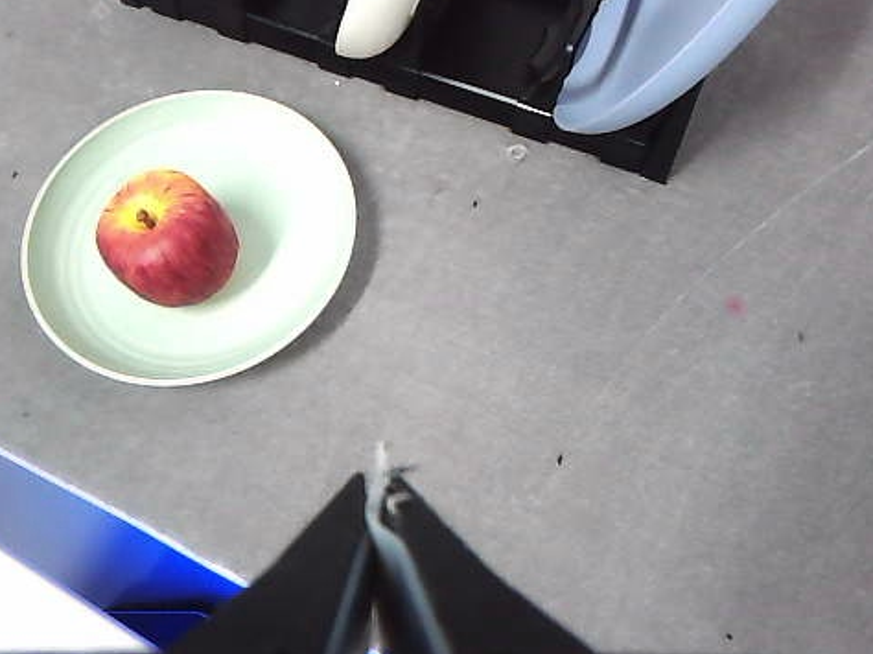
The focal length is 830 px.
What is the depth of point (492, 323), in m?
0.47
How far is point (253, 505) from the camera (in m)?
0.45
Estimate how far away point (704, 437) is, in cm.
43.8
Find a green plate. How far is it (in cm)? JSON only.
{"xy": [280, 179], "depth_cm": 51.8}
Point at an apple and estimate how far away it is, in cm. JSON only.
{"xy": [166, 236], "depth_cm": 43.7}
